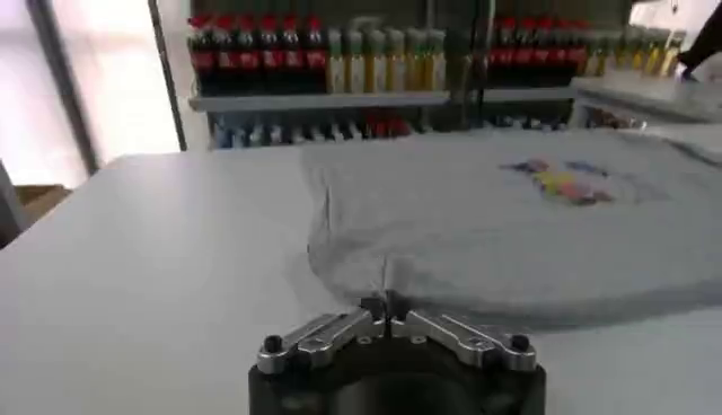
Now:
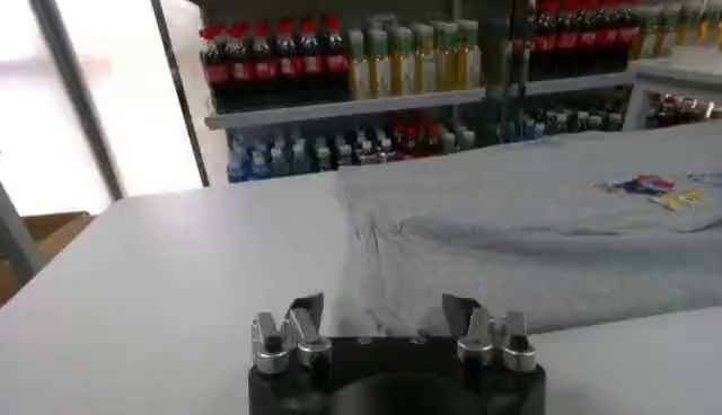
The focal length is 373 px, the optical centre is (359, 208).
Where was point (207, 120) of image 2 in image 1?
[190, 102]
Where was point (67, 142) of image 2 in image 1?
[45, 115]
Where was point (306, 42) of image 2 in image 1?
[288, 37]
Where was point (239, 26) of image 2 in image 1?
[226, 17]
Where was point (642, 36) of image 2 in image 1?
[587, 58]
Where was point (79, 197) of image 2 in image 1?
[54, 171]
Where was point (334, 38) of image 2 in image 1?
[314, 36]
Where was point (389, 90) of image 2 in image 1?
[363, 88]
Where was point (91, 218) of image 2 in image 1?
[68, 191]
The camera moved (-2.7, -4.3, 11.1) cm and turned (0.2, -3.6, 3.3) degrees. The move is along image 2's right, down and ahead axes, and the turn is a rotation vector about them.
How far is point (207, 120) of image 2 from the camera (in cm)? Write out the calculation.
Same point in image 1: (190, 102)
Lens distortion: small
Without the rotation = (190, 102) rotated by (-0.2, 3.6, -3.3) degrees = (212, 115)
Parallax in x = 212 - 207 = 5 px, too small to triangulate
Depth by eye ≈ 110.9 cm
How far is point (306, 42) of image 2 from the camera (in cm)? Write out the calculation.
Same point in image 1: (288, 37)
Lens distortion: small
Without the rotation = (288, 37) rotated by (-0.2, 3.6, -3.3) degrees = (303, 44)
Parallax in x = 303 - 306 = -3 px, too small to triangulate
Depth by eye ≈ 108.0 cm
